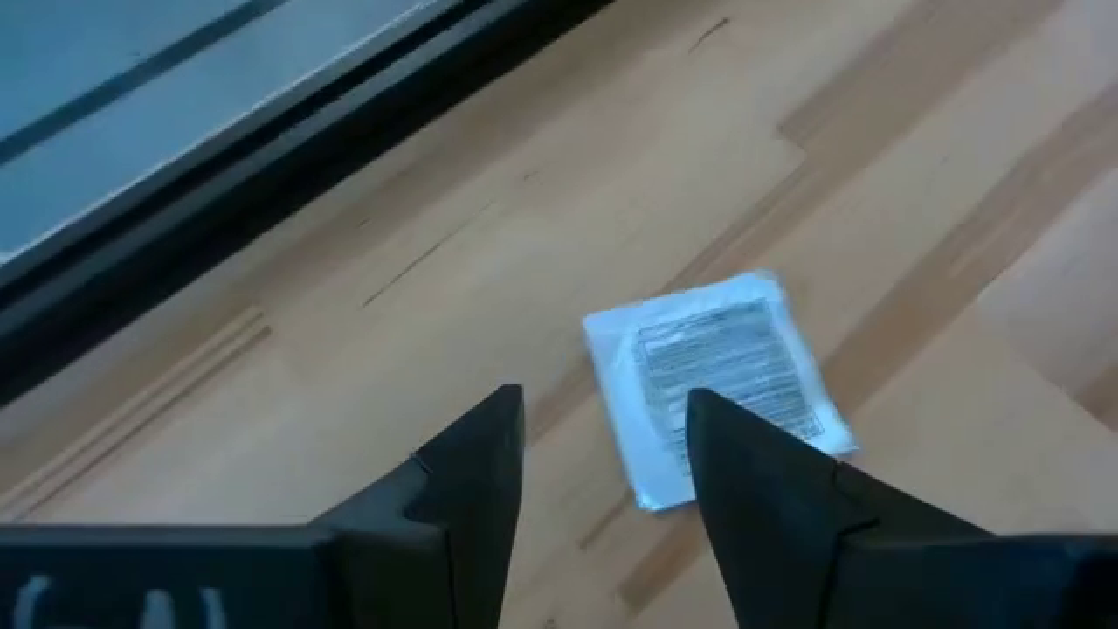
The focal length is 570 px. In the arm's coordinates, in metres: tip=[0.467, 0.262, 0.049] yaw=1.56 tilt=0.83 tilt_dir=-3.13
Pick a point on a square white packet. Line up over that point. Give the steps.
Square white packet: at (708, 338)
Going straight down, the gripper lands at: (606, 468)
Gap right in the picture ~ 0.029 m
Gap up in the picture ~ 0.033 m
Picture right, in the arm's axes = (cos(yaw), sin(yaw)) = (cos(1.56), sin(1.56)) = (0.011, 1.000)
Picture up, in the arm's axes = (-sin(yaw), cos(yaw)) = (-1.000, 0.011)
Move = gap right * picture right + gap up * picture up = 0.029 * (0.011, 1.000) + 0.033 * (-1.000, 0.011) = (-0.033, 0.029) m
Target = tip + move = (0.467, 0.262) + (-0.033, 0.029) = (0.434, 0.291) m
Length of the move = sqrt((-0.033)**2 + 0.029**2) = 0.044 m
Lined up already (within 0.02 m)? 0.044 >= 0.02, so no
